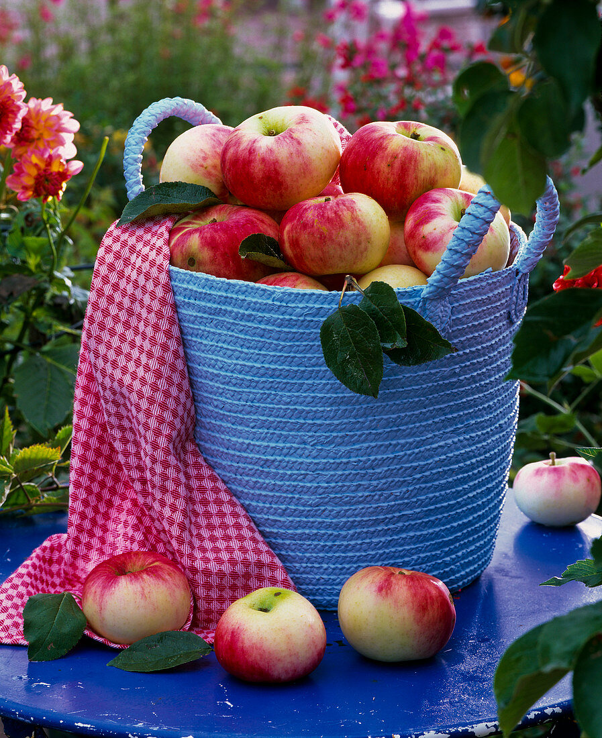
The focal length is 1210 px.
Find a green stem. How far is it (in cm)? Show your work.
Pixel: (85, 192)
Edge pixels: (58, 249), (107, 135)
Size in pixels = √((107 − 58)² + (249 − 135)²) = 124 px
Physical size ≈ 10.5 cm
Depth = focal length × physical size ÷ size in pixels = 1210 × 10.5 ÷ 124 = 102.5 cm
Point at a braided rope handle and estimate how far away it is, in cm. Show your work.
Pixel: (477, 233)
Edge pixels: (423, 292), (557, 202)
Size in pixels = √((557 − 423)² + (292 − 202)²) = 161 px
Physical size ≈ 10.5 cm
Depth = focal length × physical size ÷ size in pixels = 1210 × 10.5 ÷ 161 = 78.9 cm
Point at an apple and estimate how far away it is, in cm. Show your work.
Pixel: (280, 156)
Edge pixels: (225, 182), (336, 133)
Size in pixels = √((336 − 225)² + (182 − 133)²) = 121 px
Physical size ≈ 8.7 cm
Depth = focal length × physical size ÷ size in pixels = 1210 × 8.7 ÷ 121 = 87.0 cm
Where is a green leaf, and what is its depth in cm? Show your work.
Pixel: (162, 651)
Edge pixels: (107, 664), (207, 643)
Size in pixels = √((207 − 107)² + (664 − 643)²) = 102 px
Physical size ≈ 6.6 cm
Depth = focal length × physical size ÷ size in pixels = 1210 × 6.6 ÷ 102 = 78.3 cm
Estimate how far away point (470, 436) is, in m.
0.853
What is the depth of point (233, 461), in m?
0.859
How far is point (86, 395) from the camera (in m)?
0.901
